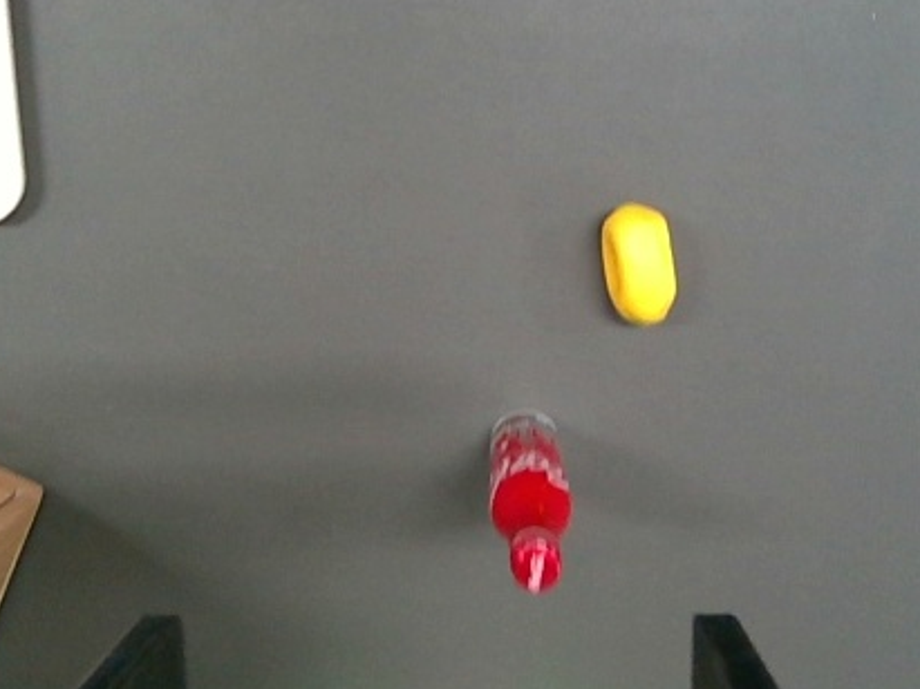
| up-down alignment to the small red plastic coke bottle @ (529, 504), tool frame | 3.6 inches down |
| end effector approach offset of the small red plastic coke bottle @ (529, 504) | 13.6 inches |
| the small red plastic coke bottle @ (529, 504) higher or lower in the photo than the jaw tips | higher |
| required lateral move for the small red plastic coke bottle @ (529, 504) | right |
